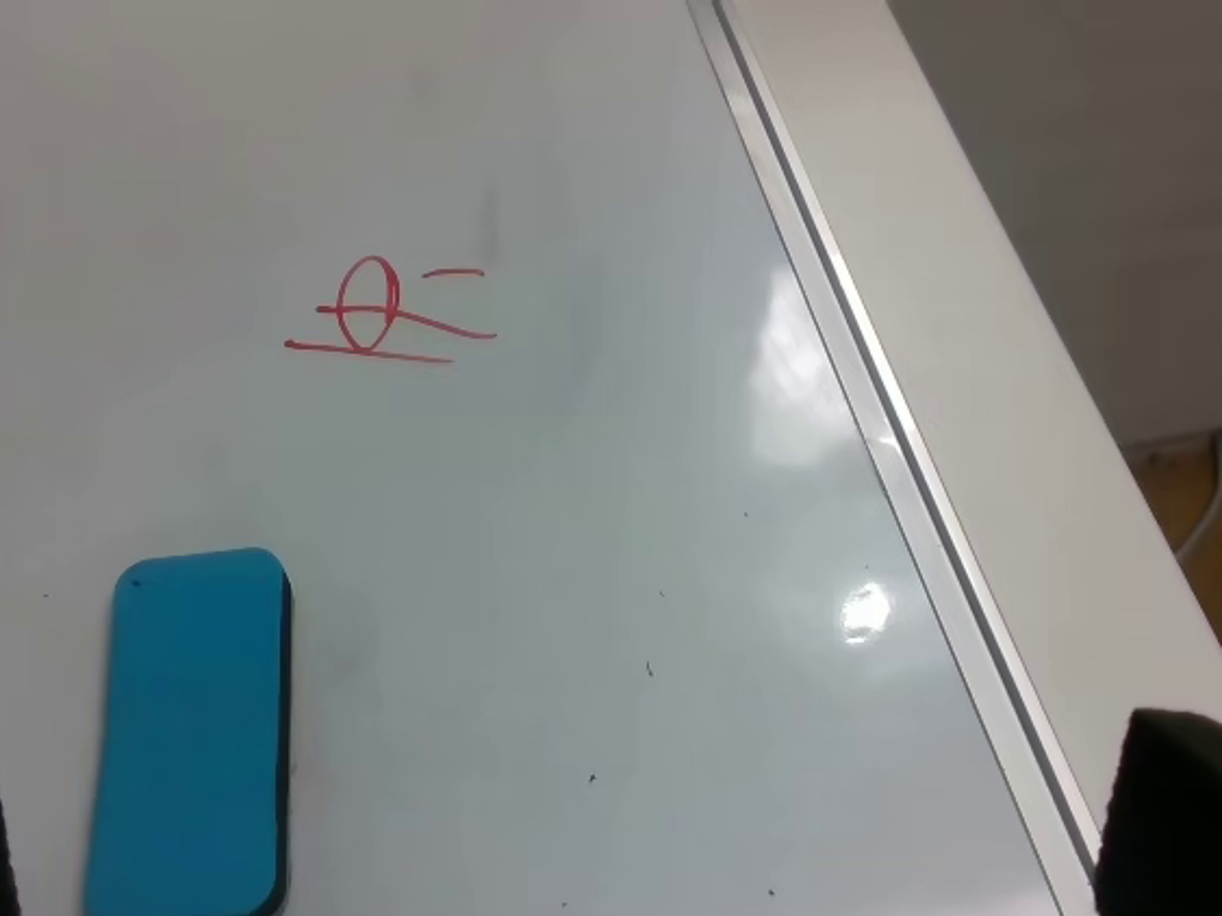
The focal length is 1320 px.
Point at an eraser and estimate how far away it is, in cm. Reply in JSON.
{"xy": [192, 741], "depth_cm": 37.3}
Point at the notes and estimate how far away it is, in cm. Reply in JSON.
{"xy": [387, 311], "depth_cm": 48.7}
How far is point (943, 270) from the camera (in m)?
0.481
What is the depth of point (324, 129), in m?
0.552
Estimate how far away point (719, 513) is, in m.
0.425
